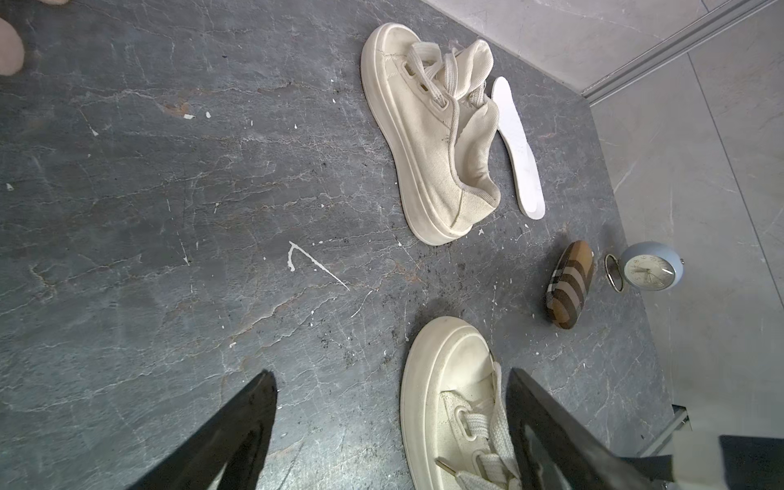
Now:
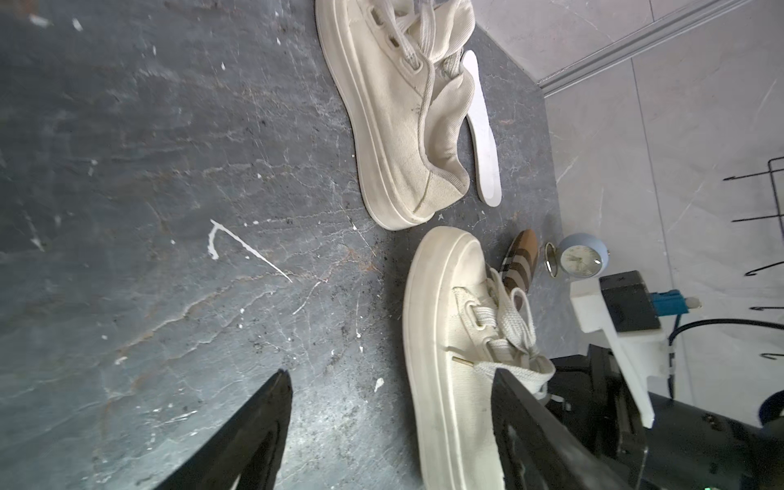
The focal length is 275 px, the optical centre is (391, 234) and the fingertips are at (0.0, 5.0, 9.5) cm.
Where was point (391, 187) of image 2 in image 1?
[429, 207]
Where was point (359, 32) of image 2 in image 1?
[396, 83]
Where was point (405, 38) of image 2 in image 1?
[432, 83]
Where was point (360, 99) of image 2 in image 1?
[399, 136]
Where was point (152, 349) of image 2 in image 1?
[252, 338]
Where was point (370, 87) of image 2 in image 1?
[407, 125]
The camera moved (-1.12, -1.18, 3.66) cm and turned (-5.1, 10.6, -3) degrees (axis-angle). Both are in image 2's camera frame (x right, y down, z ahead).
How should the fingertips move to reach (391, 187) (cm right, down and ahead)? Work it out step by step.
Match in image 1: (429, 207)
Lens distortion: small
Corrected for the turn = (429, 207) rotated by (5.1, -10.6, 3) degrees = (380, 183)
Disparity in x = 380 - 391 = -11 px
Pixels from centre = 380 - 391 = -11 px
Depth = (focal length · move right - pixels from centre · move ahead) / disparity = (275 · (-1.12) - (-11) · 3.66) / (-11) = (-308 - (-40.26)) / (-11) = -267.74 / (-11) = 24.3 cm
Right of the camera ≈ 0.1 cm
Down from the camera ≈ -3.9 cm
From the fingertips = (right, down, depth) - fingertips = (0.1, -3.9, 24.3) - (0.0, 5.0, 9.5) = (0.1, -8.9, 14.8) cm
Would closing now pinch that exact spot? no
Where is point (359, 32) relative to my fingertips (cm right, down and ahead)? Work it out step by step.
Match in image 1: (396, 83)
Lens distortion: small, but non-square pixels can throw off triangulation
Estimated depth ≈ 24.0 cm
Right of the camera ≈ -2.7 cm
Down from the camera ≈ -16.5 cm
From the fingertips = (right, down, depth) - fingertips = (-2.7, -16.5, 24.0) - (0.0, 5.0, 9.5) = (-2.7, -21.5, 14.5) cm
Would closing now pinch that exact spot? no
